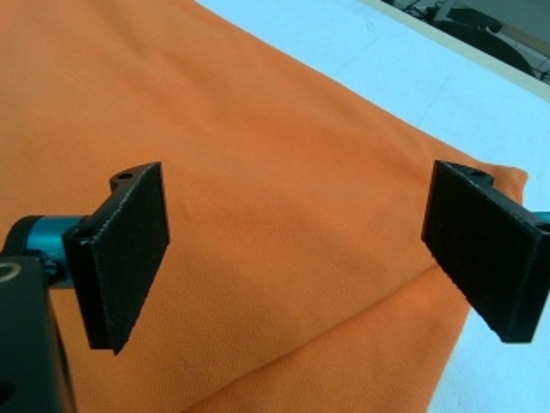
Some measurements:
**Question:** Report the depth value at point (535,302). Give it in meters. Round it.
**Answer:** 0.08 meters

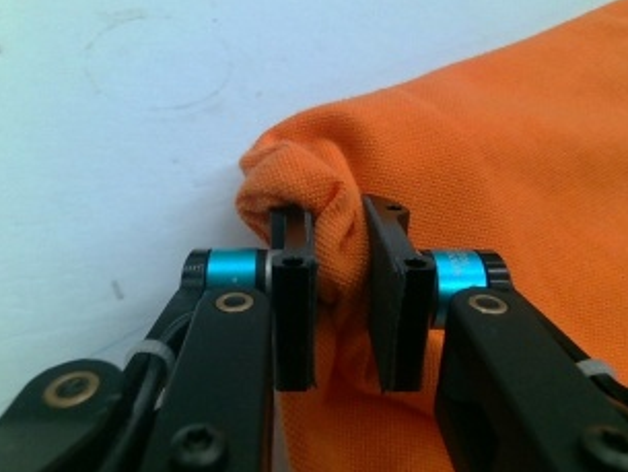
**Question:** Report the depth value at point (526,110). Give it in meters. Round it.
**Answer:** 0.16 meters

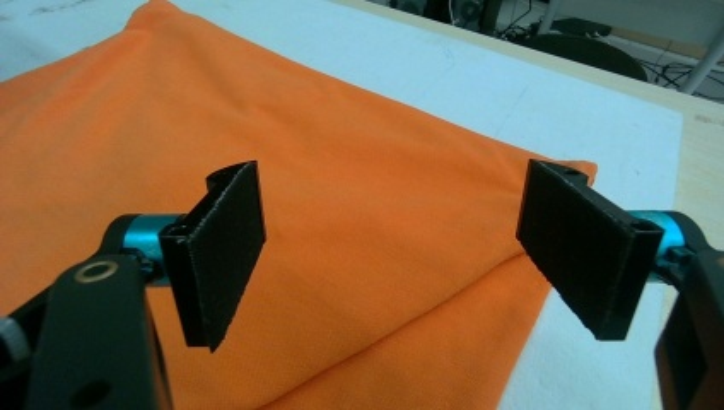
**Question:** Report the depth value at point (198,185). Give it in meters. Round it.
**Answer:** 0.23 meters

